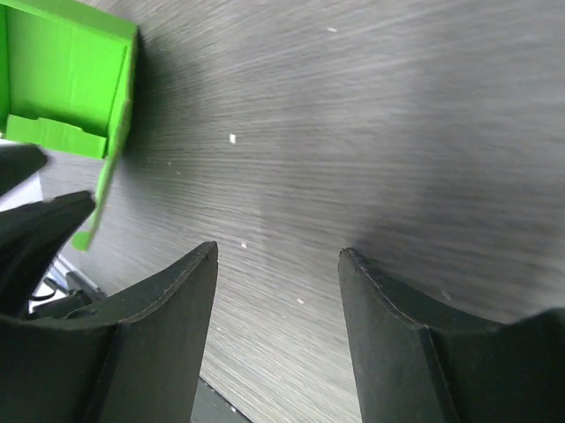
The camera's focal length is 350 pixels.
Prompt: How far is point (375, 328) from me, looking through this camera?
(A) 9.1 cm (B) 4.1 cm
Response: A

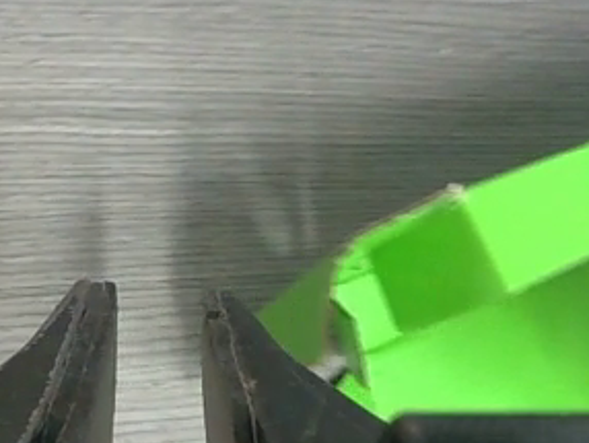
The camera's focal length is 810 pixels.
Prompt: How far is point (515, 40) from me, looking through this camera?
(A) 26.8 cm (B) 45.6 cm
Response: A

